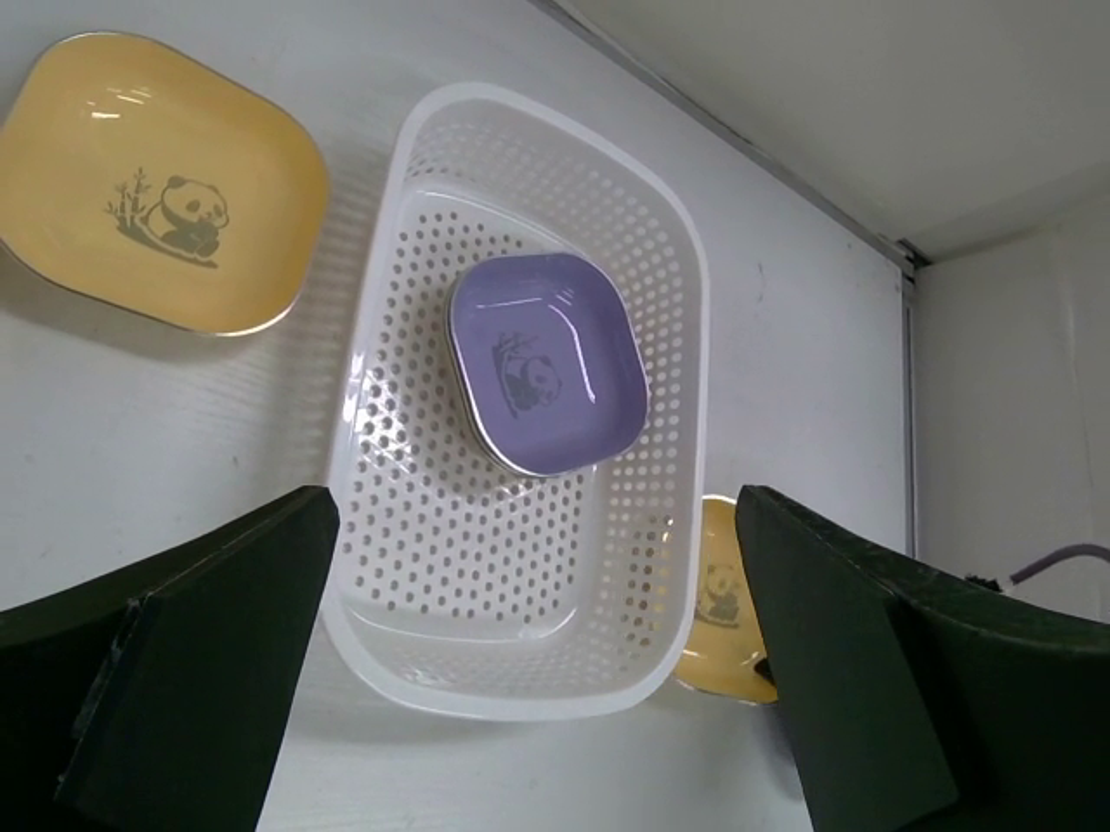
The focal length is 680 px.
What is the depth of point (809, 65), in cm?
61.0
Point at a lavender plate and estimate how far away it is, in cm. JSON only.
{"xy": [552, 377], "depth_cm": 47.1}
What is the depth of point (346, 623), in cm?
30.1
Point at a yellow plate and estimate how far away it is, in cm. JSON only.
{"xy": [163, 195], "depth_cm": 36.3}
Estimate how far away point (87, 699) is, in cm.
7.2
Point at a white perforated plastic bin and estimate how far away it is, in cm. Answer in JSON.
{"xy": [491, 593], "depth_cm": 43.5}
